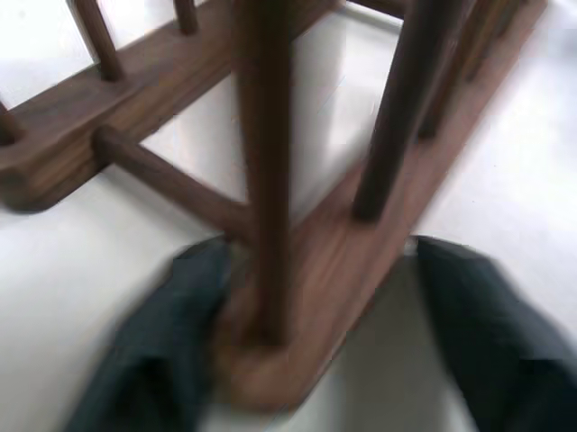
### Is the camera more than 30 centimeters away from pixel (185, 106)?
Nope.

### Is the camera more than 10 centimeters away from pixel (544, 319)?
Nope.

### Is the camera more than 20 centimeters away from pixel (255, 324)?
Nope.

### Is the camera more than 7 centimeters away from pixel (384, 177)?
Yep.

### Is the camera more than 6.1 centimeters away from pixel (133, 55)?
Yep.

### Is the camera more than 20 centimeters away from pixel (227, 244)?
Nope.

